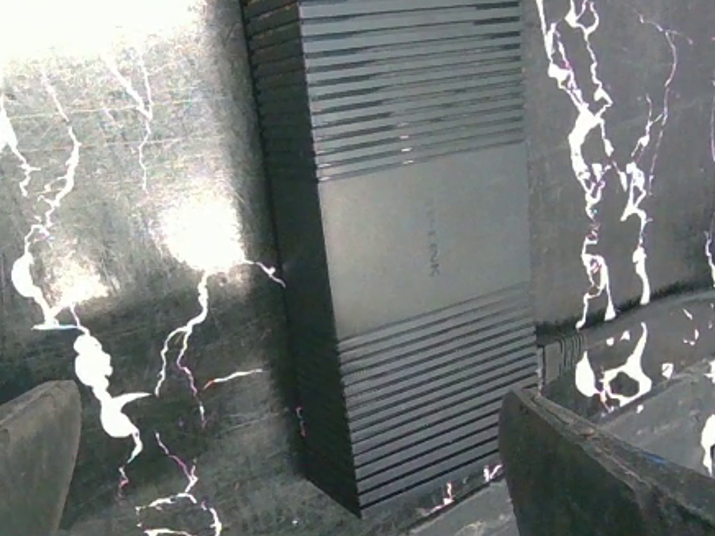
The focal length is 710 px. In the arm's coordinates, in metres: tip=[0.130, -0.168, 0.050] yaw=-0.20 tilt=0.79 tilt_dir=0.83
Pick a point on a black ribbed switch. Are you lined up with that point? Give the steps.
Black ribbed switch: at (379, 18)
Where the gripper would land if it went straight down: (212, 351)
Error right in the image ≈ 0.033 m
Error up in the image ≈ 0.081 m
Image right, in the arm's axes = (cos(yaw), sin(yaw)) = (cos(-0.20), sin(-0.20)) = (0.980, -0.199)
Image up, in the arm's axes = (-sin(yaw), cos(yaw)) = (0.199, 0.980)
Move = error right · image right + error up · image up = 0.033 · (0.980, -0.199) + 0.081 · (0.199, 0.980) = (0.048, 0.073) m
Goal = tip + move = (0.130, -0.168) + (0.048, 0.073) = (0.178, -0.095) m
Length of the move = √(0.048² + 0.073²) = 0.087 m
Lined up (within 0.02 m)? 0.087 ≥ 0.02, so no
